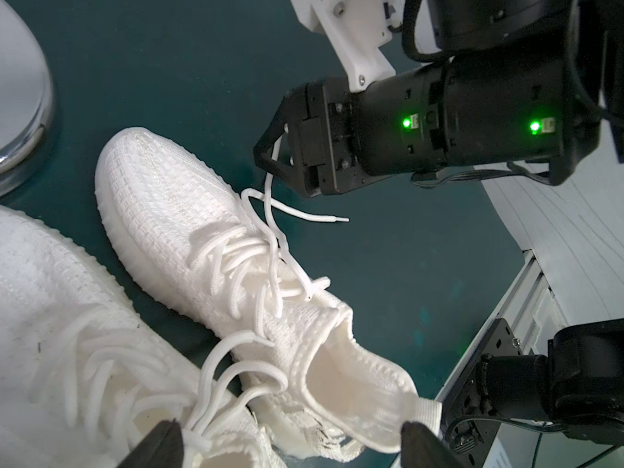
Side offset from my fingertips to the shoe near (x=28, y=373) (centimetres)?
Best guess: 11.4 centimetres to the left.

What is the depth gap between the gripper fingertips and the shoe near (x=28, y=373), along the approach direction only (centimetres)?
Close to 3.8 centimetres.

